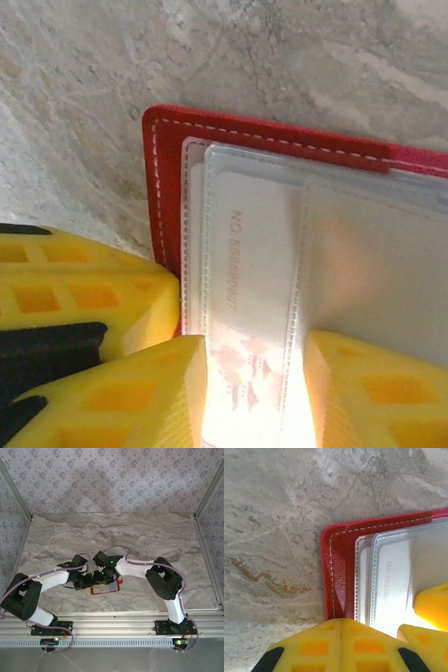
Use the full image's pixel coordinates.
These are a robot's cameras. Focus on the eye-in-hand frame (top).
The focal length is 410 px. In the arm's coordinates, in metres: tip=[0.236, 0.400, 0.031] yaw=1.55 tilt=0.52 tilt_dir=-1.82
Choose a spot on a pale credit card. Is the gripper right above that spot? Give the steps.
Pale credit card: at (252, 249)
Spot straight below the gripper: (269, 337)
Gap right in the picture ≈ -0.004 m
Gap up in the picture ≈ 0.023 m
Picture right, in the arm's axes = (cos(yaw), sin(yaw)) = (cos(1.55), sin(1.55)) = (0.021, 1.000)
Picture up, in the arm's axes = (-sin(yaw), cos(yaw)) = (-1.000, 0.021)
Move = gap right × picture right + gap up × picture up = -0.004 × (0.021, 1.000) + 0.023 × (-1.000, 0.021) = (-0.023, -0.004) m
Goal = tip + move = (0.236, 0.400) + (-0.023, -0.004) = (0.213, 0.396) m
Length of the move = √((-0.023)² + (-0.004)²) = 0.023 m
Lined up (within 0.02 m)? 0.023 ≥ 0.02, so no
